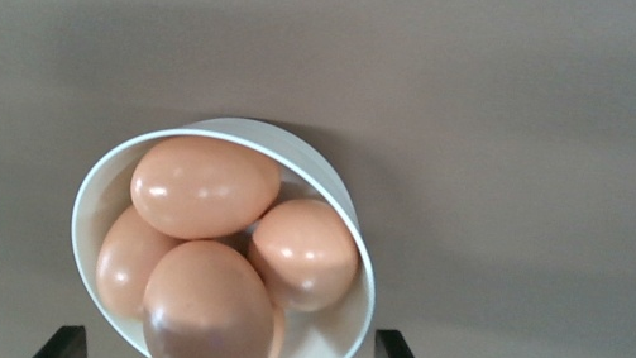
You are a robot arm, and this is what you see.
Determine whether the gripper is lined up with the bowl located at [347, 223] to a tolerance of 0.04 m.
no
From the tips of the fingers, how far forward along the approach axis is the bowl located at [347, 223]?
5 mm
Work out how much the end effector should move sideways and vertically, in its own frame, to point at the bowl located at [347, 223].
right by 38 mm, up by 39 mm
